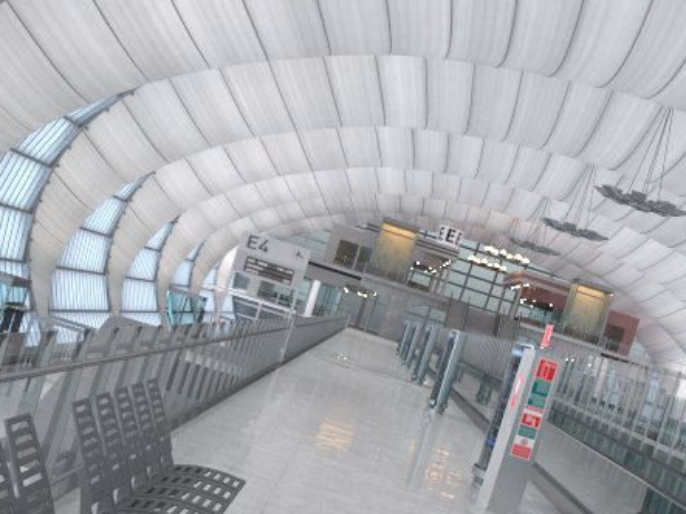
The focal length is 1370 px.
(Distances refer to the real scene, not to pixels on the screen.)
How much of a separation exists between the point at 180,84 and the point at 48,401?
175 ft

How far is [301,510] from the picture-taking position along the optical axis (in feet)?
35.8

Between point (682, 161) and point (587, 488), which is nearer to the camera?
point (587, 488)

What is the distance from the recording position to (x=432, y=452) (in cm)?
1979

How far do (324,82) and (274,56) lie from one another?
44.2 feet

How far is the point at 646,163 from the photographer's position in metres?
63.2

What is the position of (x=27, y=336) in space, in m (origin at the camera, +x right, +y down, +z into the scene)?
(-1.58, 0.41, 7.08)

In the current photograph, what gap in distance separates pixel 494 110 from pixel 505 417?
4746cm

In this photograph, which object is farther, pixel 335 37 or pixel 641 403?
pixel 335 37

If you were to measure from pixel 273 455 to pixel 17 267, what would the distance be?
51.3 m

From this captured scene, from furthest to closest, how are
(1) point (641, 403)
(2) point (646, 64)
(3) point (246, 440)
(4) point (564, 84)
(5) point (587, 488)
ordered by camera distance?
1. (4) point (564, 84)
2. (2) point (646, 64)
3. (1) point (641, 403)
4. (5) point (587, 488)
5. (3) point (246, 440)

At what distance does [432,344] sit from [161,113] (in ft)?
78.3

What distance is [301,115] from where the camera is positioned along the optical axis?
63.8 m

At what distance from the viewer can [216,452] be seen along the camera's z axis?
1283 centimetres

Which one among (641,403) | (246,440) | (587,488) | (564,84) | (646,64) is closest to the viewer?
(246,440)

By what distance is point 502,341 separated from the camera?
46903mm

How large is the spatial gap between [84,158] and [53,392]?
183 feet

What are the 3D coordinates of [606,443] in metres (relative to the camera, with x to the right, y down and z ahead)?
(4.34, 3.07, 22.25)

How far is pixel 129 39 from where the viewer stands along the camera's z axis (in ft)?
146

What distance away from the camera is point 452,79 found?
6019 centimetres

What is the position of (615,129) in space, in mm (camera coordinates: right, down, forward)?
(12169, -5716, 60909)

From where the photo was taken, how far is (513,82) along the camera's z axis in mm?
59603
